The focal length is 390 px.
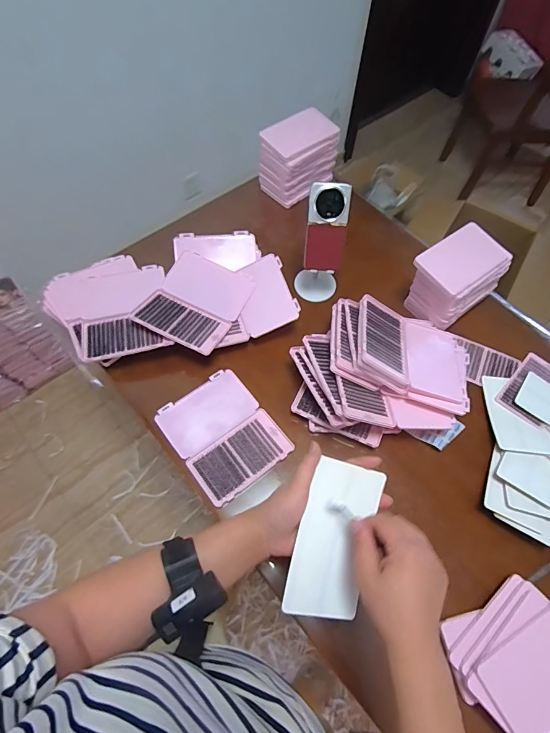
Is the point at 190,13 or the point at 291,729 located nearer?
the point at 291,729

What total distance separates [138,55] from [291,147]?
0.87 m

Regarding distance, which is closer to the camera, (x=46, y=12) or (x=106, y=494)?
(x=46, y=12)

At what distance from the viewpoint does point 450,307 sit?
805 mm

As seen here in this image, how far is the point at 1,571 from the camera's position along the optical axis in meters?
1.38

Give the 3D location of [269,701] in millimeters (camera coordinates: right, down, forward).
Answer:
(-5, 324, 364)

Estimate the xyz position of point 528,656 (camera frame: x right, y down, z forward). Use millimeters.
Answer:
(366, 420, 543)

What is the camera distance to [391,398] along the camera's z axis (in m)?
0.74

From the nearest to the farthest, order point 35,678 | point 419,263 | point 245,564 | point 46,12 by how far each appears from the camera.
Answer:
point 35,678
point 245,564
point 419,263
point 46,12

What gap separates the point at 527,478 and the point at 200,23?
182.4 centimetres

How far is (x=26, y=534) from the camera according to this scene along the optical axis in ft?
4.67

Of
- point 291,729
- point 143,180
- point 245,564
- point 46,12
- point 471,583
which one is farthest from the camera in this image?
point 143,180

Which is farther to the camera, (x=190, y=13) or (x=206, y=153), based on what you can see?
(x=206, y=153)

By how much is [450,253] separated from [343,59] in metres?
1.70

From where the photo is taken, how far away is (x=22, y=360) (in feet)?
5.06

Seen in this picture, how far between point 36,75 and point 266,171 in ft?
2.53

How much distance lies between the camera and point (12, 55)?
108.2cm

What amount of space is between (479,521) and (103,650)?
0.62 metres

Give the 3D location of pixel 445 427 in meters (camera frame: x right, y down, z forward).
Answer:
(0.320, 0.115, 0.726)

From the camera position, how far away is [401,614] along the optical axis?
13.95 inches

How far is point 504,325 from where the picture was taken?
3.026 feet

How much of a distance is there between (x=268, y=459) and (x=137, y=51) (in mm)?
1494

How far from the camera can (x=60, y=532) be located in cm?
142.9
